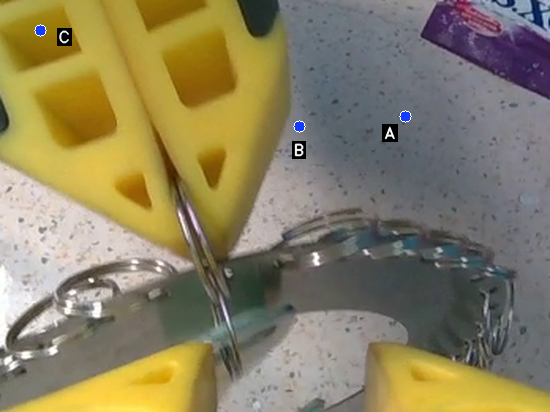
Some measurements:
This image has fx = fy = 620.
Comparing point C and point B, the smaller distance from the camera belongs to point C.
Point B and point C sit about 0.256 metres from each other.
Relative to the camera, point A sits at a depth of 0.350 metres.
